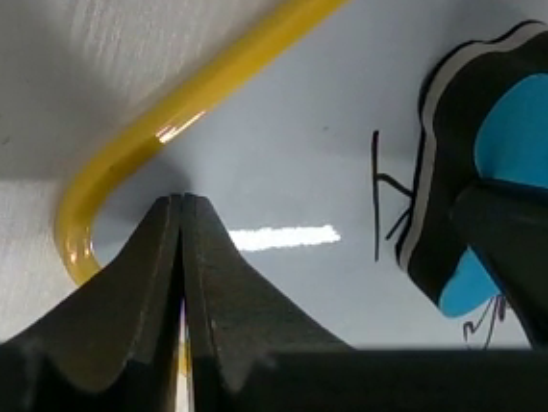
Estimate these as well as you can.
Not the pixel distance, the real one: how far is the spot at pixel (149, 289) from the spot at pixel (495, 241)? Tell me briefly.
Straight line: 3.8 inches.
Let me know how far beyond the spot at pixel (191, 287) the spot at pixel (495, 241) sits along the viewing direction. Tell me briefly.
About 2.8 inches further away.
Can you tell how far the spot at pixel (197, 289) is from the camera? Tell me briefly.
I'd say 3.8 inches.
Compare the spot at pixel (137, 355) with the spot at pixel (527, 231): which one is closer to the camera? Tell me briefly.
Closer: the spot at pixel (137, 355)
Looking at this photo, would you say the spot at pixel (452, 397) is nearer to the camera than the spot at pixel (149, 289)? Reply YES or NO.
YES
